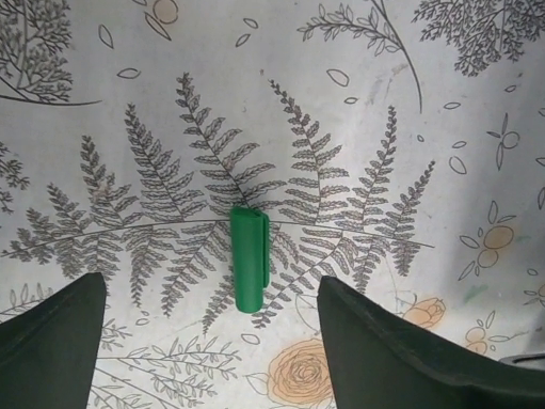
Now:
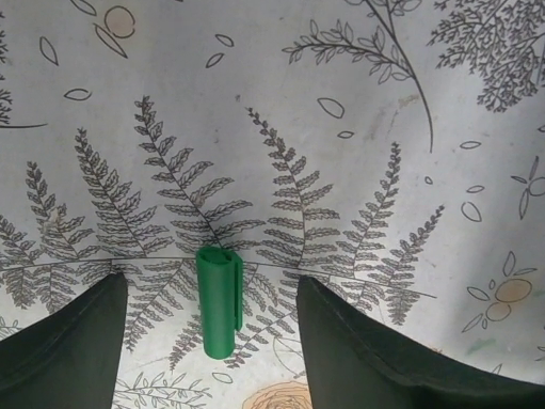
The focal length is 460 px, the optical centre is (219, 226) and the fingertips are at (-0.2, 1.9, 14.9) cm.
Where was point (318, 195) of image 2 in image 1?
[330, 156]
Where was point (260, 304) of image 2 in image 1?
[283, 262]
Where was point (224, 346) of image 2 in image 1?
[253, 306]
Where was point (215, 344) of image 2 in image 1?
[246, 305]
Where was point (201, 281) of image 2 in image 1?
[232, 242]
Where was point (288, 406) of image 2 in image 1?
[310, 365]
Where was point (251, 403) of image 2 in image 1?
[276, 364]
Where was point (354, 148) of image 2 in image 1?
[358, 112]
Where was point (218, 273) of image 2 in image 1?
[247, 234]
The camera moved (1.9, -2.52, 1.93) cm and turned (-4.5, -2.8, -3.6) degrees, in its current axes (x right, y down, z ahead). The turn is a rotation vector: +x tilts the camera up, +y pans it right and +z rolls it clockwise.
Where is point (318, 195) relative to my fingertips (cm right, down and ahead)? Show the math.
In image 1: (330, 156)
Lens distortion: small
Without the rotation = (330, 156) rotated by (4.5, 2.8, 3.6) degrees = (361, 125)
Parallax in y = 125 - 195 = -70 px
Pixels from centre = 125 - 226 = -101 px
Depth = (focal length * move down - pixels from centre * move ahead) / parallax = (460 * (-2.52) - (-101) * 1.93) / (-70) = (-1159.2 - (-194.93)) / (-70) = -964.27 / (-70) = 13.8 cm
Right of the camera = (x - centre x) * depth / focal length = (318 - 219) * 13.8 / 460 = 3.0 cm
Down from the camera = (y - centre y) * depth / focal length = (195 - 226) * 13.8 / 460 = -0.9 cm
Offset = (right, down, depth) - fingertips = (3.0, -0.9, 13.8) - (-0.2, 1.9, 14.9) = (3.2, -2.8, -1.1) cm
Is that point where the fingertips would close? no
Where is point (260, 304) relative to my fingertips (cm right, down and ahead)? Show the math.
In image 1: (283, 262)
Lens distortion: small
Without the rotation = (283, 262) rotated by (4.5, 2.8, 3.6) degrees = (305, 231)
Parallax in y = 231 - 304 = -73 px
Pixels from centre = 231 - 226 = 5 px
Depth = (focal length * move down - pixels from centre * move ahead) / parallax = (460 * (-2.52) - 5 * 1.93) / (-73) = (-1159.2 - 9.65) / (-73) = -1168.85 / (-73) = 16.0 cm
Right of the camera = (x - centre x) * depth / focal length = (260 - 219) * 16.0 / 460 = 1.4 cm
Down from the camera = (y - centre y) * depth / focal length = (304 - 226) * 16.0 / 460 = 2.7 cm
Offset = (right, down, depth) - fingertips = (1.4, 2.7, 16.0) - (-0.2, 1.9, 14.9) = (1.6, 0.8, 1.1) cm
Is that point where the fingertips would close? maybe
